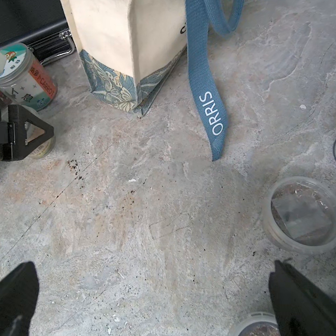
How should I move — left/right, up/down — so the gripper aims at the cream canvas bag at pixel 131,12? Roughly is fine. Answer in a sentence. -> The gripper is lined up with the cream canvas bag at pixel 131,12 once it moves 26 mm to the left and 95 mm up.
Give me the range from the camera to the carrot-label jar at pixel 24,76. Roughly is fine. Answer in a sentence. -> The z-distance from the camera to the carrot-label jar at pixel 24,76 is 407 mm.
how much sideways and how much vertical for the gripper to target the carrot-label jar at pixel 24,76
Roughly is fine. Answer in a sentence. -> You point straight at the carrot-label jar at pixel 24,76 after moving 230 mm to the left and 6 mm up.
